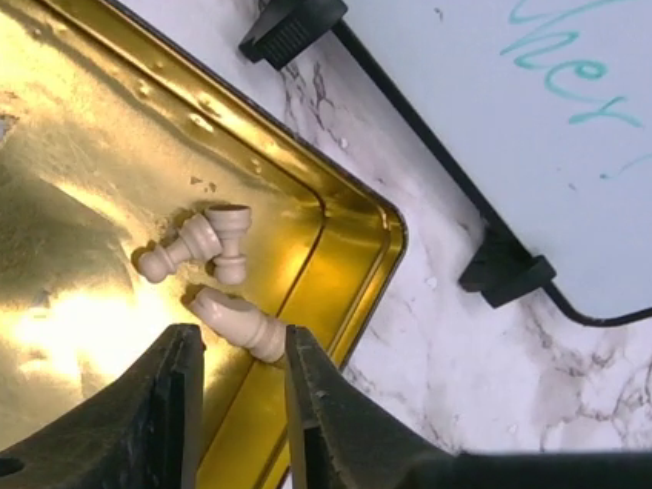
Q1. What's the z-distance of pixel (346, 191) from the camera? Measure in inches.
A1. 9.2

Q2. Find the depth of pixel (332, 97). Measure in inches.
A2. 10.4

Q3. Let me know whether pixel (477, 82) is farther from the camera than 4 inches. Reply YES or NO.
A3. YES

